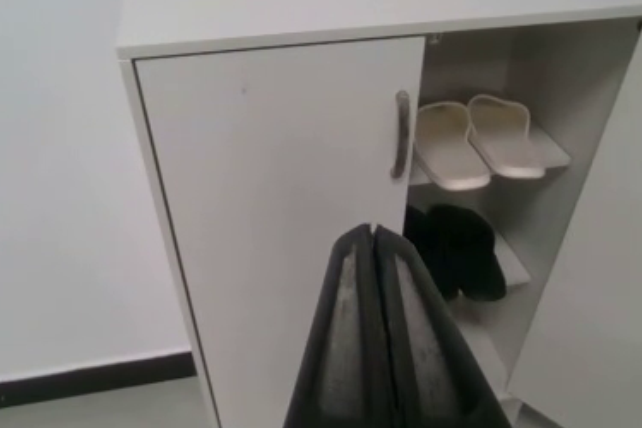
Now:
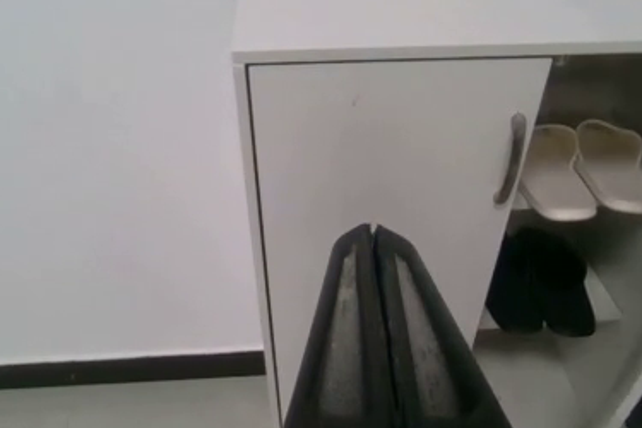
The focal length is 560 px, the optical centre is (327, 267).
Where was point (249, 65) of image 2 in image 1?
[135, 60]
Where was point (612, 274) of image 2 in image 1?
[518, 240]
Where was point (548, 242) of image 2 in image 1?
[458, 215]
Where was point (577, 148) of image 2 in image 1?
[470, 122]
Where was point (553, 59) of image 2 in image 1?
[427, 37]
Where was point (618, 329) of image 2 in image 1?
[528, 291]
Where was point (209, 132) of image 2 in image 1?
[116, 135]
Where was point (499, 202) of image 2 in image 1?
[395, 177]
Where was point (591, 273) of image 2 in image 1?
[500, 240]
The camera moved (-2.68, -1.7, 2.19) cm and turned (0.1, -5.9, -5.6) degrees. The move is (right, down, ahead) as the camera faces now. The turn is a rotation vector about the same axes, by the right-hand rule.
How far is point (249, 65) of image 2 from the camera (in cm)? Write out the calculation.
Match in image 1: (135, 60)
Lens distortion: small
With the camera's turn undone = (135, 60) rotated by (-0.1, 5.9, 5.6) degrees = (218, 52)
Shift in x = 218 - 249 = -31 px
Pixels from centre = 218 - 327 = -109 px
Depth = (focal length * move right - pixels from centre * move ahead) / shift = (560 * (-2.68) - (-109) * 2.19) / (-31) = (-1500.8 - (-238.71)) / (-31) = -1262.09 / (-31) = 40.7 cm
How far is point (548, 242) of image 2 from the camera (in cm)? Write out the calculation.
Match in image 1: (458, 215)
Lens distortion: small
With the camera's turn undone = (458, 215) rotated by (-0.1, 5.9, 5.6) degrees = (525, 231)
Shift in x = 525 - 548 = -23 px
Pixels from centre = 525 - 327 = 198 px
Depth = (focal length * move right - pixels from centre * move ahead) / shift = (560 * (-2.68) - 198 * 2.19) / (-23) = (-1500.8 - 433.62) / (-23) = -1934.42 / (-23) = 84.1 cm
